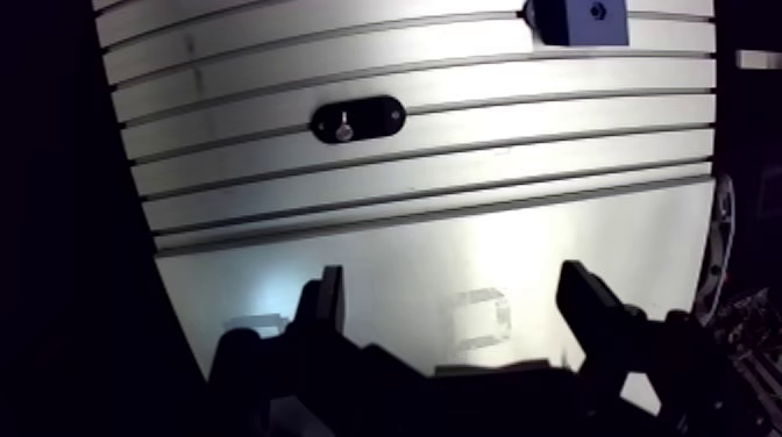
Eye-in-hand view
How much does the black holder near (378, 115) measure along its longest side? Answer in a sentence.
Along its longest axis, the black holder near (378, 115) measures 0.109 meters.
